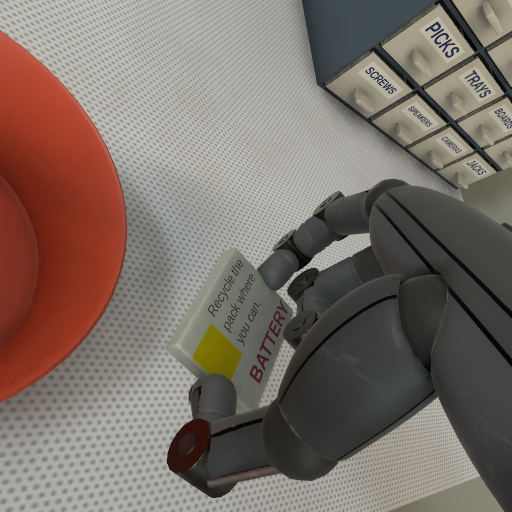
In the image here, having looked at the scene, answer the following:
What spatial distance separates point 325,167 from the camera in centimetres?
41.6

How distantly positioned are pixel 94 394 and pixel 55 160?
10.1cm

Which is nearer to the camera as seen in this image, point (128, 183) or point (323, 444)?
point (323, 444)

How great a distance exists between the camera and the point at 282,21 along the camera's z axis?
45.4 centimetres

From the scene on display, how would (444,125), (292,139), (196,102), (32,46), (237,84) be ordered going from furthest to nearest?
(444,125) > (292,139) > (237,84) > (196,102) > (32,46)

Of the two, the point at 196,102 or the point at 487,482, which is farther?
the point at 196,102

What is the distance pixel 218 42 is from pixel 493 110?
1.174 feet

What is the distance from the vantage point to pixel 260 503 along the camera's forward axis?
236 mm

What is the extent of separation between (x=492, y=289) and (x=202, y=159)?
0.811 ft

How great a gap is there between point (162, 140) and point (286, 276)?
15.5 centimetres

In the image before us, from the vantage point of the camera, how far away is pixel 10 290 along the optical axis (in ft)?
0.590

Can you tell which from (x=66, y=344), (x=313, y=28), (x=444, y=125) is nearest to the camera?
(x=66, y=344)

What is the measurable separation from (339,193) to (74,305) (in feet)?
0.335

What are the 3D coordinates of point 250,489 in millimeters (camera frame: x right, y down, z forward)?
(-3, 125, 235)

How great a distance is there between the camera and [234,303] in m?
0.145

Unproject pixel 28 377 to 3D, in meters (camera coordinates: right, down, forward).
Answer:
(-0.063, 0.034, 0.121)

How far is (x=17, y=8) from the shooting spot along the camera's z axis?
230mm

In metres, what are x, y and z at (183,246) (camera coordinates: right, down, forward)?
(-0.043, -0.006, 0.257)

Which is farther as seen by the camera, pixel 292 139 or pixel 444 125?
pixel 444 125

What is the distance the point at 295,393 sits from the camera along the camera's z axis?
0.288 ft

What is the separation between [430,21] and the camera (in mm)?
397

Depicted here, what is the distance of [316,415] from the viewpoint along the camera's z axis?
0.084 meters
